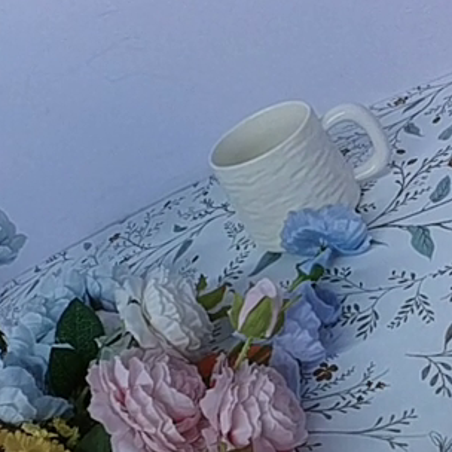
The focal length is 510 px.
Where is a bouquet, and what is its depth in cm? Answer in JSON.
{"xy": [134, 428], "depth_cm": 24.4}
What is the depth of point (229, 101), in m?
0.516
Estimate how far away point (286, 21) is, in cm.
44.9
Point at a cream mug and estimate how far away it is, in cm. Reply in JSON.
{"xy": [277, 164], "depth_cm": 34.2}
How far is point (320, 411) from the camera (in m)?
0.280
